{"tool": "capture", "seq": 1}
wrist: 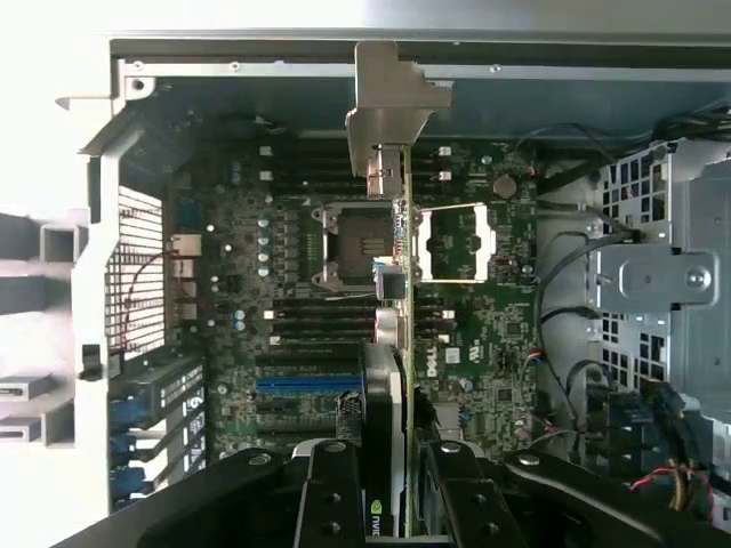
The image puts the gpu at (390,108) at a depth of 12.3 centimetres.
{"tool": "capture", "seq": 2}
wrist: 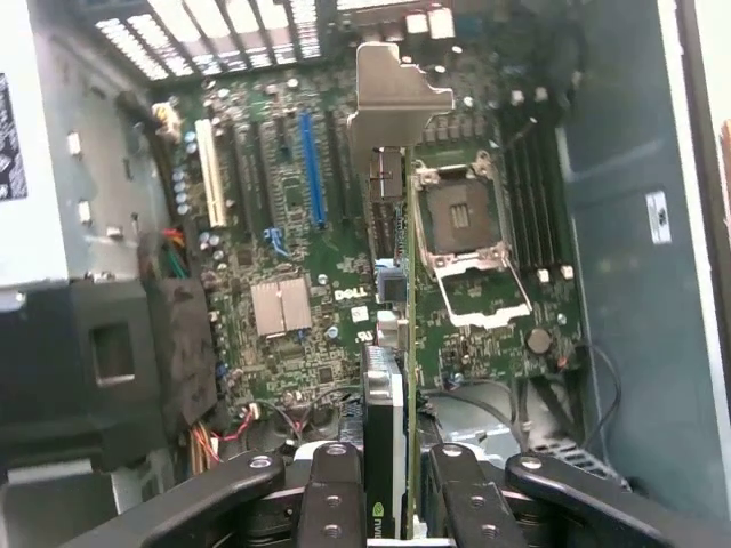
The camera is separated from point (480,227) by 37.6 centimetres.
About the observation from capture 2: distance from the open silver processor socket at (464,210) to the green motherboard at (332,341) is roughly 15.5 centimetres
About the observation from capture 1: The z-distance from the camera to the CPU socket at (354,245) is 38.3 centimetres.
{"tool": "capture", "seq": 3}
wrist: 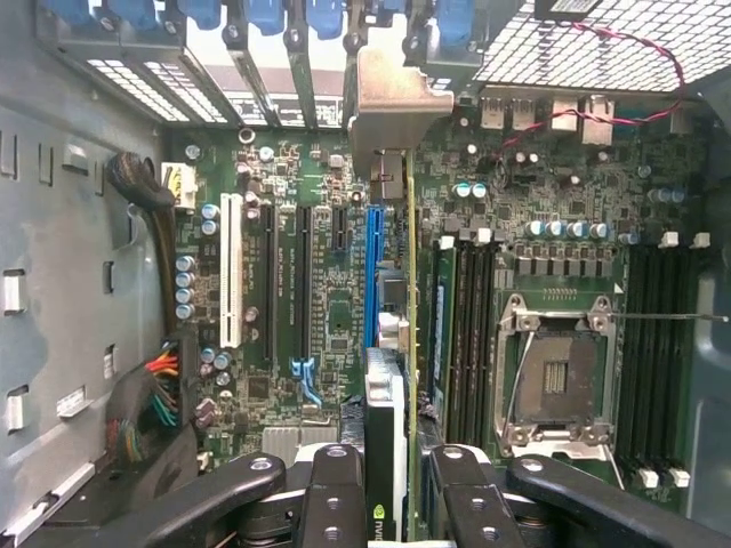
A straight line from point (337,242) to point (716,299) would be 23.4 centimetres long.
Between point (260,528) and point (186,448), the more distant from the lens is point (186,448).
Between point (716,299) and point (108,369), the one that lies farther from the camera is point (716,299).
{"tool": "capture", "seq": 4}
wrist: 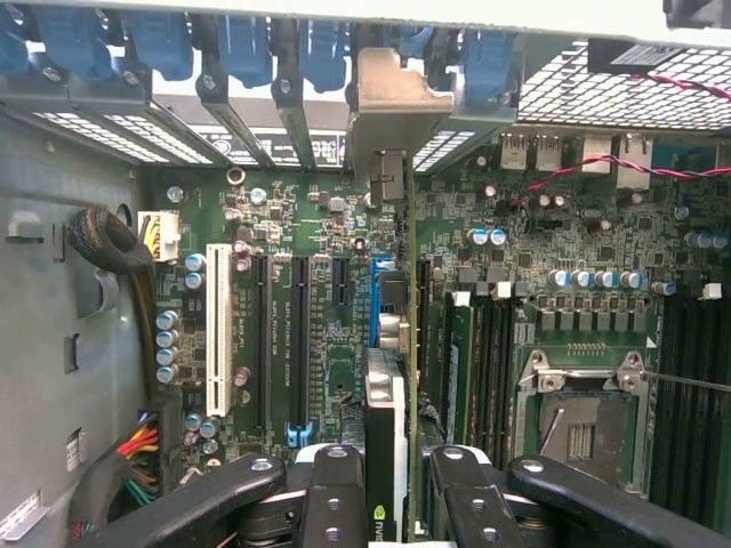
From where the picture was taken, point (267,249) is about 23.3 centimetres away.
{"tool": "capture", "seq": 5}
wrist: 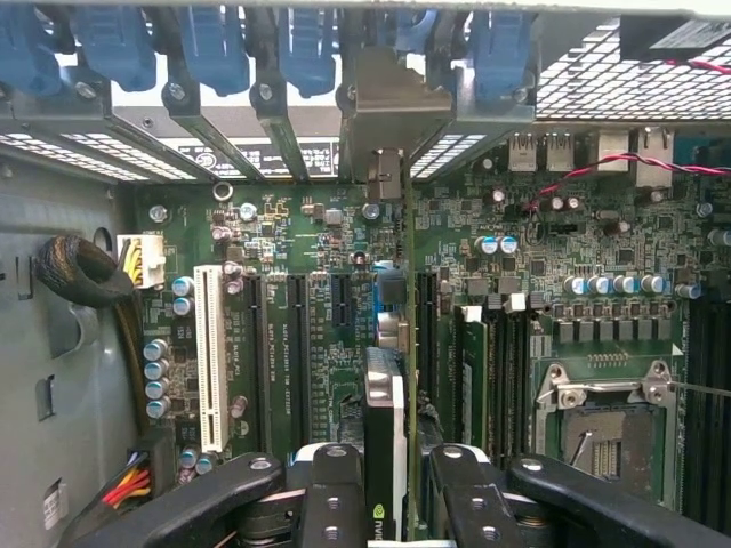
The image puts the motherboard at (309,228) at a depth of 21.6 centimetres.
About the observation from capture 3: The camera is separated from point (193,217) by 25.8 centimetres.
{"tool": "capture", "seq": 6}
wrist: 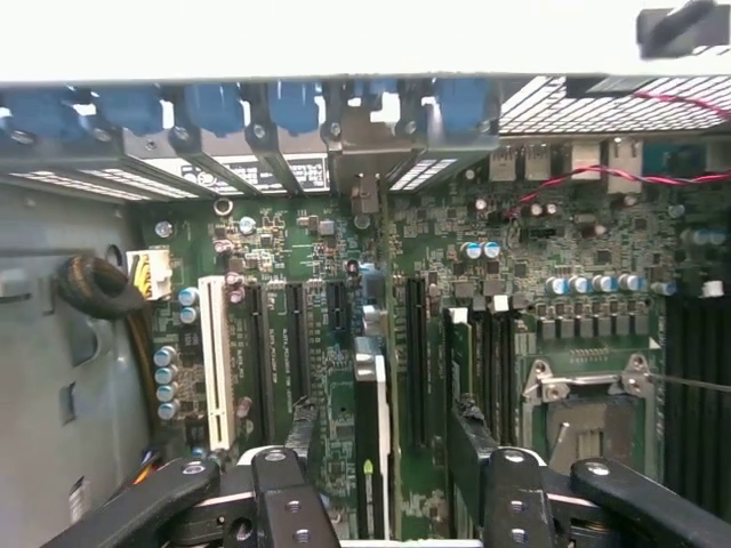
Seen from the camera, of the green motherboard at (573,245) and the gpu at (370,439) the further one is the green motherboard.
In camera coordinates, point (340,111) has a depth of 12.0 centimetres.
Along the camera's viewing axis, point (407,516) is 24.4 centimetres out.
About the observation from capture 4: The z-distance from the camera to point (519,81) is 12.6 centimetres.
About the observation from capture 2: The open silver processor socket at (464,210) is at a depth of 37.6 centimetres.
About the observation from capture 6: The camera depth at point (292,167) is 16.0 centimetres.
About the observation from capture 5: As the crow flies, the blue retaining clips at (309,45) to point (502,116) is 4.9 centimetres.
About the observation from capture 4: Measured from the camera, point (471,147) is 16.5 centimetres away.
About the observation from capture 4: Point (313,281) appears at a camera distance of 23.5 centimetres.
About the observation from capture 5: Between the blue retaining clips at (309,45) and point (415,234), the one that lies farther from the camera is point (415,234).
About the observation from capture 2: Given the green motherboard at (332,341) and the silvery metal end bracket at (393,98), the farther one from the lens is the green motherboard.
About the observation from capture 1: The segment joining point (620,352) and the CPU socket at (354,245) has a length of 24.0 centimetres.
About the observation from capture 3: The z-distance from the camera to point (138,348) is 23.2 centimetres.
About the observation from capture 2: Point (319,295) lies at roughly 37.4 centimetres from the camera.
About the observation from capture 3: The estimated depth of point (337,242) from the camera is 25.6 centimetres.
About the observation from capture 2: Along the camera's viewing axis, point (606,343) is 35.0 centimetres out.
